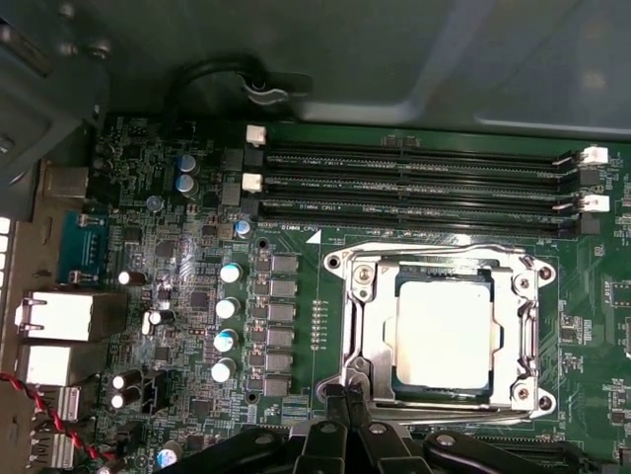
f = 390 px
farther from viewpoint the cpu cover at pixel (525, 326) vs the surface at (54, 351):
the cpu cover at pixel (525, 326)
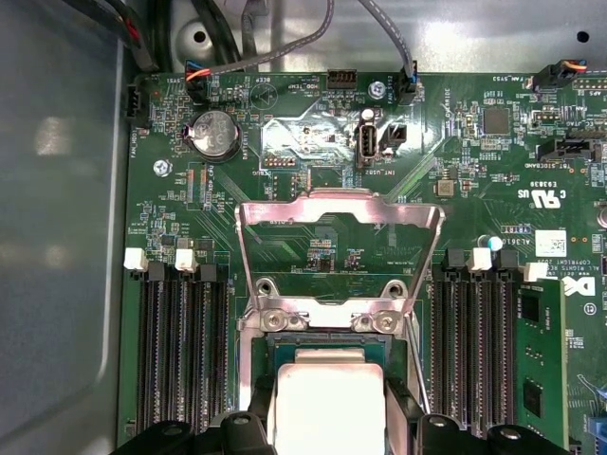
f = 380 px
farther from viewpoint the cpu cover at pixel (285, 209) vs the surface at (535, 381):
the surface at (535, 381)
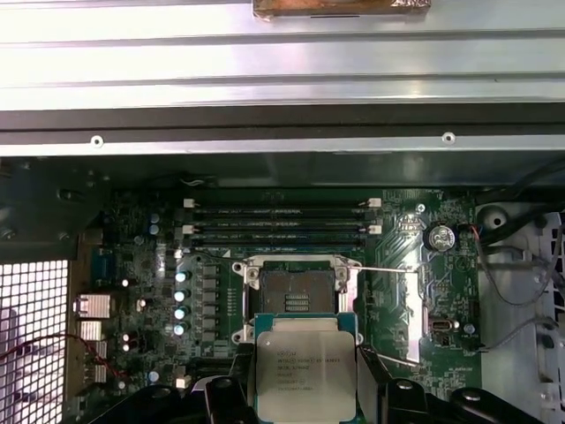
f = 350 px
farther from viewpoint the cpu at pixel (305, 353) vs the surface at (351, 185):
the surface at (351, 185)
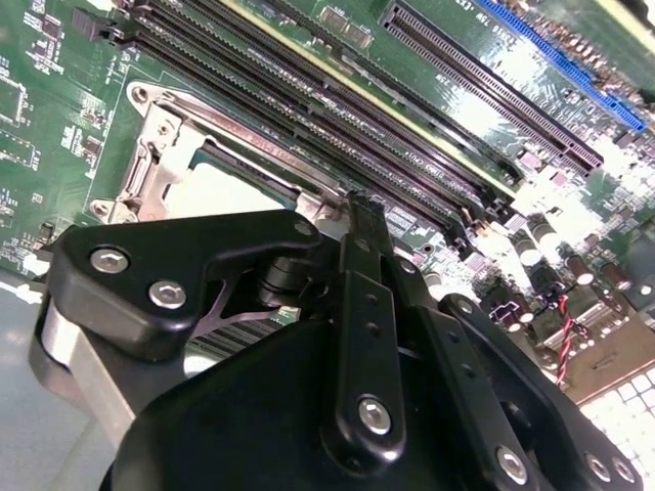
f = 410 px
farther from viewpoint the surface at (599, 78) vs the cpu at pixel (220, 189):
the cpu at pixel (220, 189)
